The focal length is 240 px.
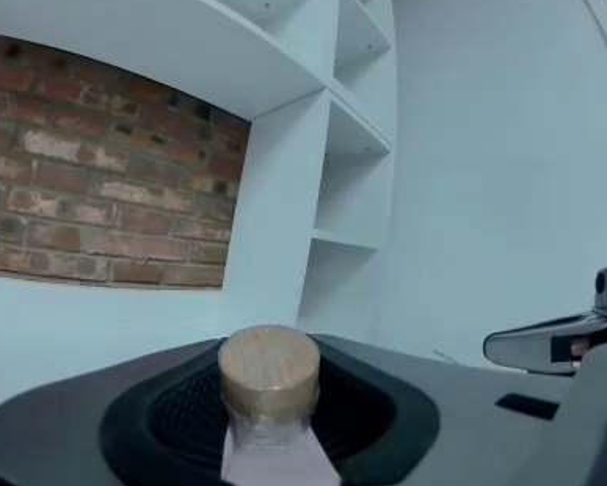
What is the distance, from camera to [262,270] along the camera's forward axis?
1.421ft

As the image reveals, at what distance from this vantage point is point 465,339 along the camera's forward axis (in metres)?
0.669

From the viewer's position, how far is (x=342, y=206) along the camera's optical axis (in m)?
0.651

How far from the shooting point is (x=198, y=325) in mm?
475

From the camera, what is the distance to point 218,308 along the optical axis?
0.518 meters

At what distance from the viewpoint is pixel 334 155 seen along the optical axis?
2.130 feet

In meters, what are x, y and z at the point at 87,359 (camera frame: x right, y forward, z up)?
(-0.304, 0.239, -0.181)

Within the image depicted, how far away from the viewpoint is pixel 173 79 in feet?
1.131

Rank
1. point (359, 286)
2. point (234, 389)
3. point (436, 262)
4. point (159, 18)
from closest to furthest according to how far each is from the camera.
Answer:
point (234, 389) → point (159, 18) → point (359, 286) → point (436, 262)

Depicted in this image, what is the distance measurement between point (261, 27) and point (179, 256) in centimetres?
64.3

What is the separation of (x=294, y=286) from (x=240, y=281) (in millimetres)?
149

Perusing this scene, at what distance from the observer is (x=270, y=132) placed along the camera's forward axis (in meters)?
0.459

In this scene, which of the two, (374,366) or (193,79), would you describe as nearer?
(374,366)

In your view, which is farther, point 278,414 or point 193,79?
point 193,79

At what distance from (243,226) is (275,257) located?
0.123 m

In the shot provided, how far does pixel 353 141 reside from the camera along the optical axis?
0.543 meters

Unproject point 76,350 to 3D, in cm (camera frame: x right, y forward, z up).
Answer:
(-33.8, 24.6, -17.7)

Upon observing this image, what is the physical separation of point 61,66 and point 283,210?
21.32 inches

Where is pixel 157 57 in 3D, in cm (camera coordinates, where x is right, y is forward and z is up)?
(-23.1, 27.8, 31.3)

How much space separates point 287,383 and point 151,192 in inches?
20.17

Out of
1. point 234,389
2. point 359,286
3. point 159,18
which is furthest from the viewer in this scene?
point 359,286

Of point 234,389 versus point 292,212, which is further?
point 292,212

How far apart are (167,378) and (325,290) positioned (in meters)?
0.611
